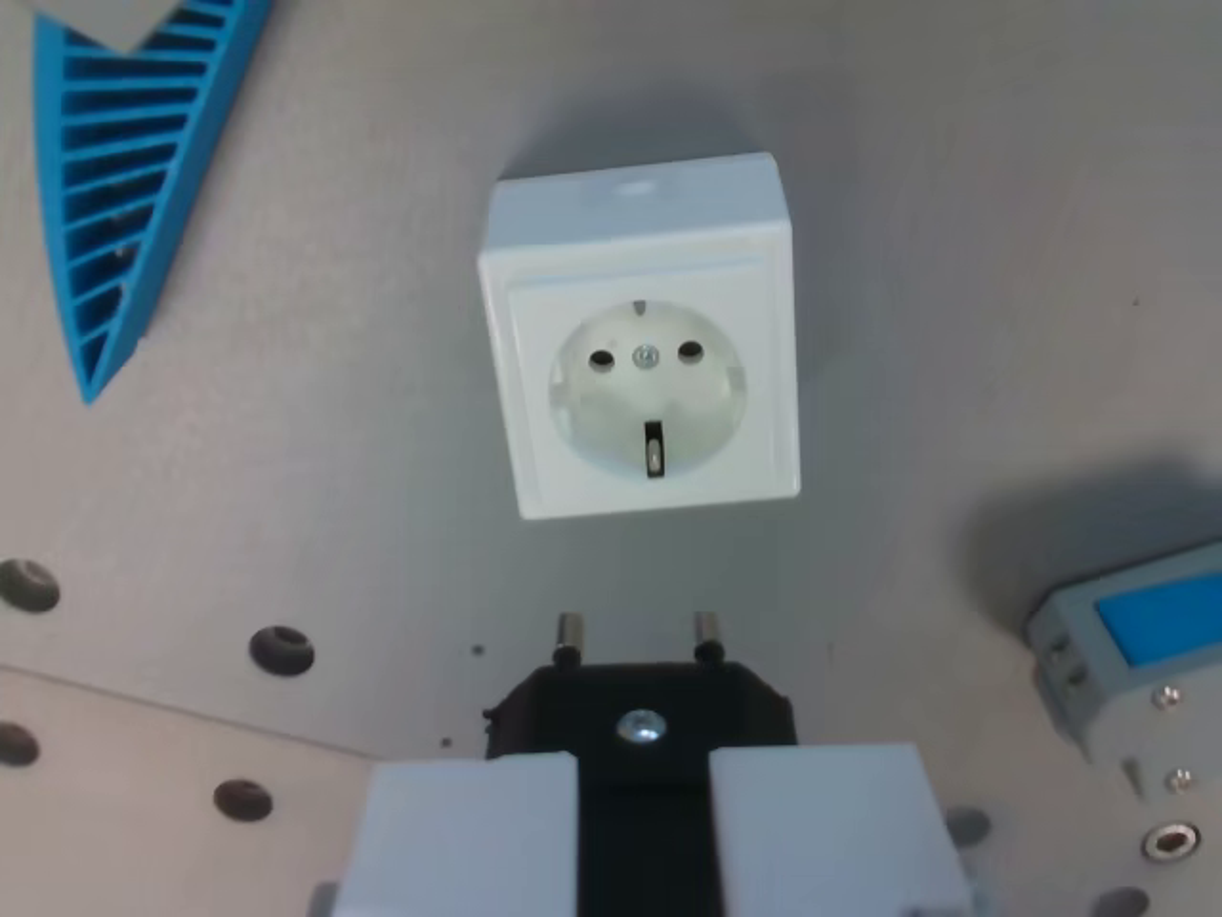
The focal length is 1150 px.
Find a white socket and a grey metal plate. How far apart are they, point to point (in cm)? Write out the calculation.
White socket: at (638, 285), depth ≈ 22.2 cm
Grey metal plate: at (1003, 167), depth ≈ 25.8 cm
Offset across the image ≈ 8.8 cm
Depth offset = 25.8 − 22.2 = 3.6 cm
Straight-line distance = √(offset across the image² + depth offset²) = √(8.8² + 3.6²) = 9.5 cm
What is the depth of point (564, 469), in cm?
24.2
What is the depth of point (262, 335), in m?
0.28
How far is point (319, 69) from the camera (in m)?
0.25
